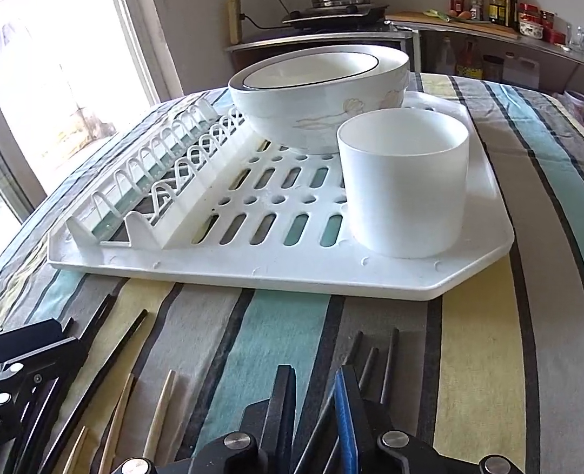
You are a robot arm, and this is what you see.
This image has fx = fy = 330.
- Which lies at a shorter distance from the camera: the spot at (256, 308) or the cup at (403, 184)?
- the cup at (403, 184)
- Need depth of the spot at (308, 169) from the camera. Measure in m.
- approximately 0.269 m
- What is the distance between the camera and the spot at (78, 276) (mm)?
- approximately 243 mm
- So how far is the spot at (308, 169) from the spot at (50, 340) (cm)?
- approximately 23.1 cm
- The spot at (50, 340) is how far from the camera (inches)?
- approximately 6.7 in
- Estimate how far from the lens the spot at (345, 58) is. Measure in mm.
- approximately 288 mm
